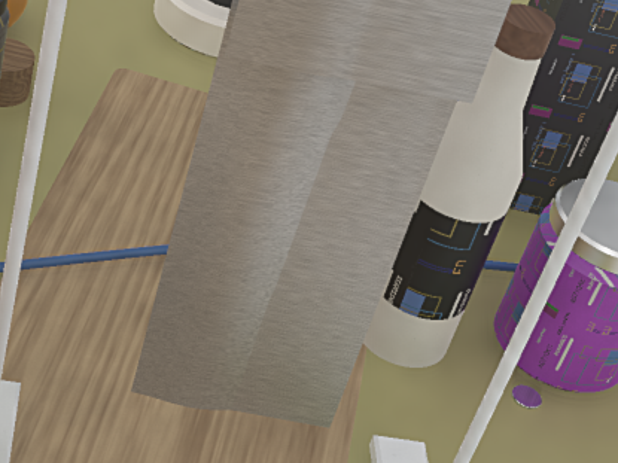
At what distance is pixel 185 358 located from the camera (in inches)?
24.99

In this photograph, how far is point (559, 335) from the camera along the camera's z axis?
837 millimetres

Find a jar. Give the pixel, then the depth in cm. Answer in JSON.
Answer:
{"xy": [594, 288], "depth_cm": 81.1}

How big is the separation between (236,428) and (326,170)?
0.24m

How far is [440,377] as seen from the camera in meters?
0.84

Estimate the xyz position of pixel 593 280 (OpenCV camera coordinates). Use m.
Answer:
(0.165, 0.028, 0.809)

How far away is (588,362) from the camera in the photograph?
0.84 meters

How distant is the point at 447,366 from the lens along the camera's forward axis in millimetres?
854

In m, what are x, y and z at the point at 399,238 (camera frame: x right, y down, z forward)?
(0.039, 0.003, 0.596)

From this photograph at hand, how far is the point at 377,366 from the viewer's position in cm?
83.7

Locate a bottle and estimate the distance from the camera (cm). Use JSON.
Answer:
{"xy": [462, 203], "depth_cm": 76.8}

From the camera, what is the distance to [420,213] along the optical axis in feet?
2.57

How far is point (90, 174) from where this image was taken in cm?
91.1
